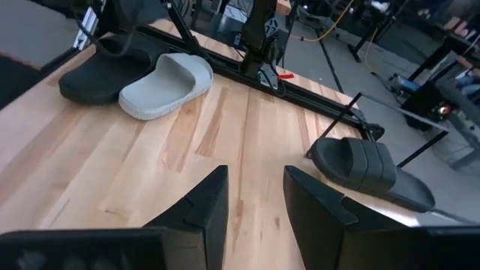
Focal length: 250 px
- Answer false or true: in the wrist camera view, the gripper is to the left of the dark slide at pixel <352, 160>.
- True.
- After rotating the image 180 degrees, is the dark slide at pixel <352, 160> on the right or left of the light grey slide at pixel <178, 81>?
- Left.
